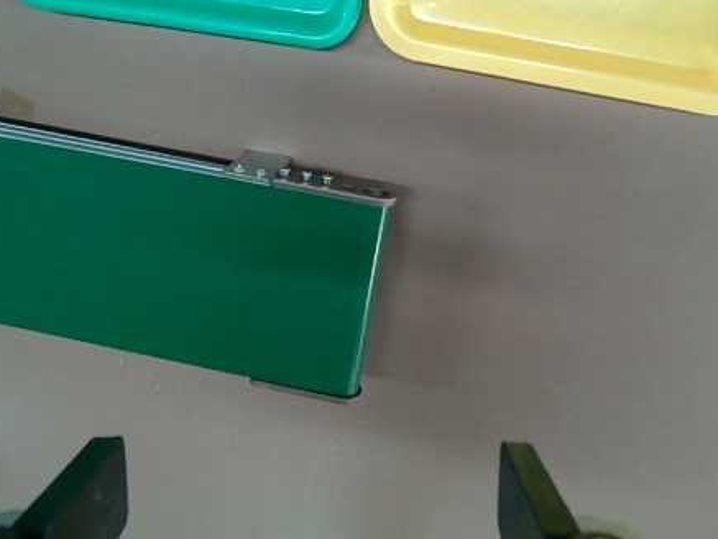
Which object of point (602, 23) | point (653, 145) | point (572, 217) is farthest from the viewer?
point (572, 217)

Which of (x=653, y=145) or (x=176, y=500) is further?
(x=176, y=500)

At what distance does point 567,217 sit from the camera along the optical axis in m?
0.466

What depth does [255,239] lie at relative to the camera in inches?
17.03

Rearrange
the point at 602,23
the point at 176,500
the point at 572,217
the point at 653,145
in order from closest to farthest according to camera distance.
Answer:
the point at 602,23, the point at 653,145, the point at 572,217, the point at 176,500

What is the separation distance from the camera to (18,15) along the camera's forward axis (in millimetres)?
462

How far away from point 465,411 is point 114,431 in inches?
12.90

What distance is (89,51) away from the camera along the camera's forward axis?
0.466 meters

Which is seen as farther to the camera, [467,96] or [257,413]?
[257,413]

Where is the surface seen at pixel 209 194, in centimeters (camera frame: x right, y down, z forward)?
(-10.0, -5.0, 42.4)

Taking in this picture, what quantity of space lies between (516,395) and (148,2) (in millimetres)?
414

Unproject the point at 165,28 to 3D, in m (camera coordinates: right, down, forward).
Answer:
(-0.141, -0.175, 0.451)

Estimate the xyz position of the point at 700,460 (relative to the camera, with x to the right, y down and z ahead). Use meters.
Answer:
(0.284, 0.158, 0.534)

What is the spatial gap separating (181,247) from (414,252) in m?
0.174

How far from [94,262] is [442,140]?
265 mm

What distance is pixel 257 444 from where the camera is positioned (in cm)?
59.0

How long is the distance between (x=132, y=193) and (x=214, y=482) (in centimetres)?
31.3

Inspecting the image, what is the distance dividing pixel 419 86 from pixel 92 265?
267mm

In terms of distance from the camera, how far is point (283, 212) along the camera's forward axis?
0.422 meters

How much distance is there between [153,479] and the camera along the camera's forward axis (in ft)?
2.047

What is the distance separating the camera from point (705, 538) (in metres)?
0.565

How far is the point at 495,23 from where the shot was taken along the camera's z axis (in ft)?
1.373

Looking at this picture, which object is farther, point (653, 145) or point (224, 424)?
point (224, 424)
